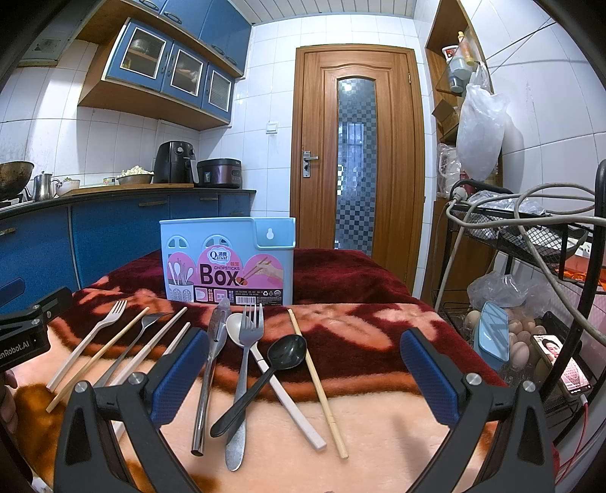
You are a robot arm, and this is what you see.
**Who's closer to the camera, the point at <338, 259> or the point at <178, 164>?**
the point at <338, 259>

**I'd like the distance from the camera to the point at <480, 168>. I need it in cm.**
47.4 centimetres

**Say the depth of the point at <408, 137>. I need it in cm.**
120.1 centimetres

